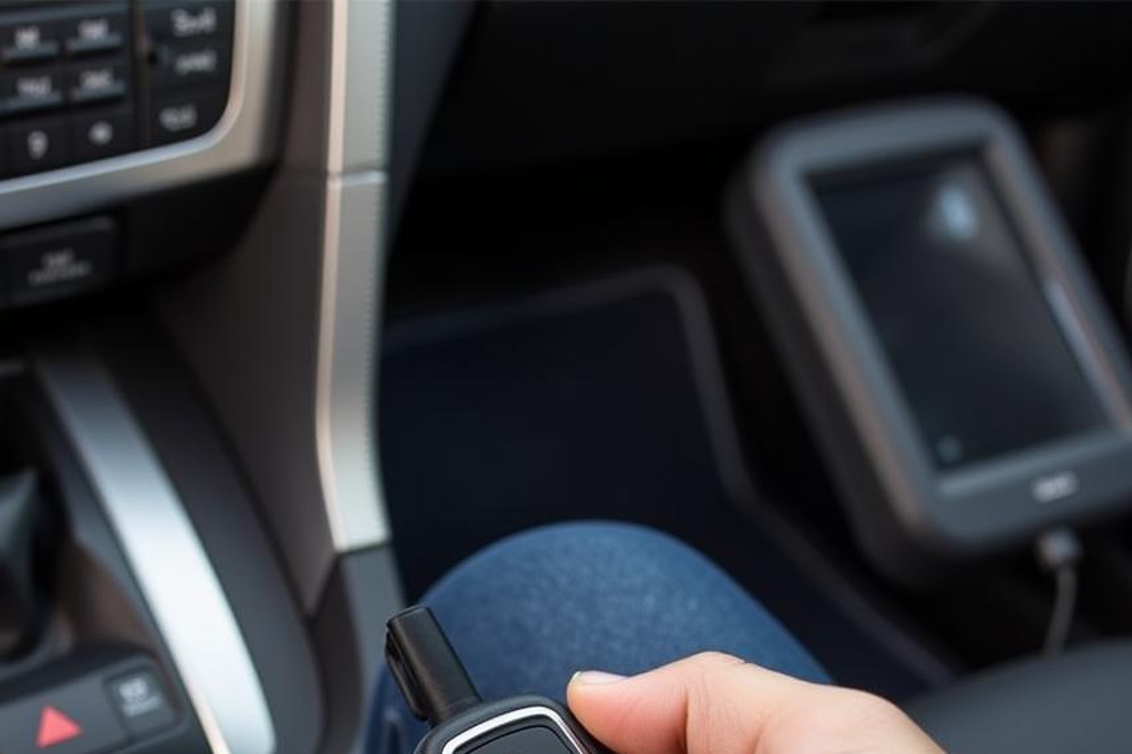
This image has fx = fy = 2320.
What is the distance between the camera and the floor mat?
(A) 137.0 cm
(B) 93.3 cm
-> (B) 93.3 cm
